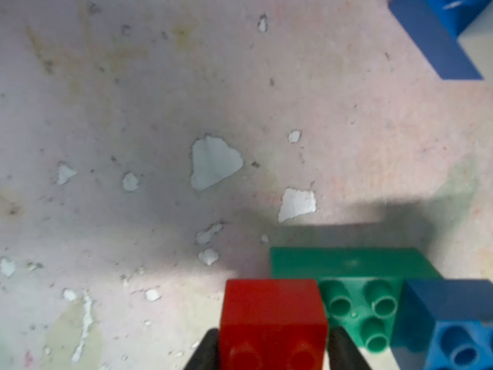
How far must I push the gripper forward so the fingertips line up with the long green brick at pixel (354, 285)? 0.8 centimetres or so.
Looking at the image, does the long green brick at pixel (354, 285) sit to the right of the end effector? yes
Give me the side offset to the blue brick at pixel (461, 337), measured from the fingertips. It comes to 5.4 centimetres to the right.
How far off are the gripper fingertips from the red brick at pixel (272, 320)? About 2.0 centimetres straight-line.
